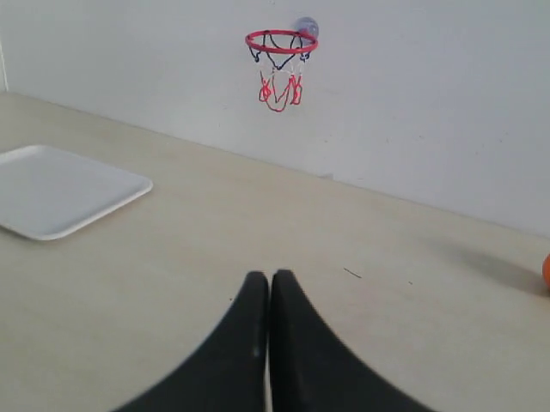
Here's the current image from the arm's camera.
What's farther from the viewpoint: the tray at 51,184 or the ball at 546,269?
The tray.

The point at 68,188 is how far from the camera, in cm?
It's 60.9 cm away.

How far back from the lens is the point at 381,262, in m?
Somewhere near 0.513 m.

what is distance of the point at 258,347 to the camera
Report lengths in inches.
Depth: 3.1 in.

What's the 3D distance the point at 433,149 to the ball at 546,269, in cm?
About 22.2 cm, straight-line.

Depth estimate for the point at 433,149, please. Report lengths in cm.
Looks like 63.6 cm.

